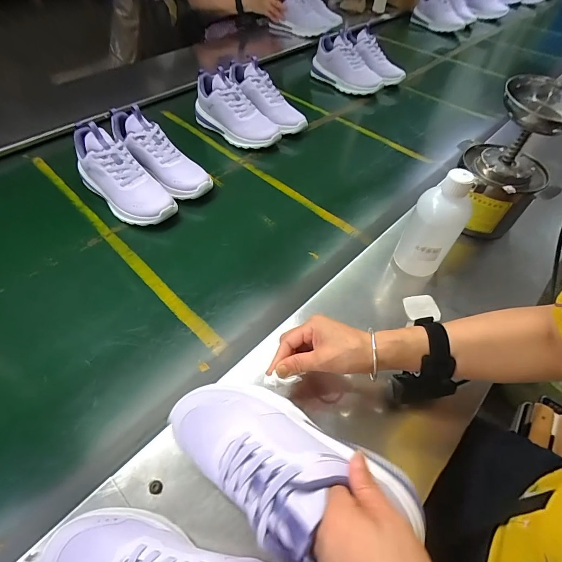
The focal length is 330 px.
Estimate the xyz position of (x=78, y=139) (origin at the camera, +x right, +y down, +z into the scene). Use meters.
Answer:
(-0.401, -0.280, 0.648)

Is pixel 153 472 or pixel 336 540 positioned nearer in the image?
pixel 336 540

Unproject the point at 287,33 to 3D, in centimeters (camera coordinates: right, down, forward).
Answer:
(2.9, -105.1, 139.1)

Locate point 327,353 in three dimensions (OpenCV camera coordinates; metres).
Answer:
(0.050, 0.079, 0.354)

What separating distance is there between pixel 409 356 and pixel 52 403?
461 mm

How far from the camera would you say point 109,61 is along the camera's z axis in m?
2.225

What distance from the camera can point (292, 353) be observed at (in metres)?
0.384

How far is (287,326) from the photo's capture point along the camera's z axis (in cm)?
48.6

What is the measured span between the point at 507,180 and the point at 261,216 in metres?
0.445

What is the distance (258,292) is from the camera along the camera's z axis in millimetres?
561

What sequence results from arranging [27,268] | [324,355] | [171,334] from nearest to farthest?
[324,355] → [171,334] → [27,268]

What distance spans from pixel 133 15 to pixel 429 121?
6.898 ft

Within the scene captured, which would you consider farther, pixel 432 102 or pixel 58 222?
pixel 432 102

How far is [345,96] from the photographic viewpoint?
1131 millimetres

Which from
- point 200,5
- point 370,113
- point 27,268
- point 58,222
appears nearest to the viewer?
point 27,268

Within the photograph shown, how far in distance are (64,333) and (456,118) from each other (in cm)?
137.3

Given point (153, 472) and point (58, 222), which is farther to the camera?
point (58, 222)

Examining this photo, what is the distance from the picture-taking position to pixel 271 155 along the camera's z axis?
32.92 inches

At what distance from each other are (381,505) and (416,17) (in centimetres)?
256.1

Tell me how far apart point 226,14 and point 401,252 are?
1435 mm

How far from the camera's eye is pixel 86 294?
53.3 centimetres

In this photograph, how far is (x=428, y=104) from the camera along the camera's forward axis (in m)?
1.195

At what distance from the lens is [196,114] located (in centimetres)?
86.9
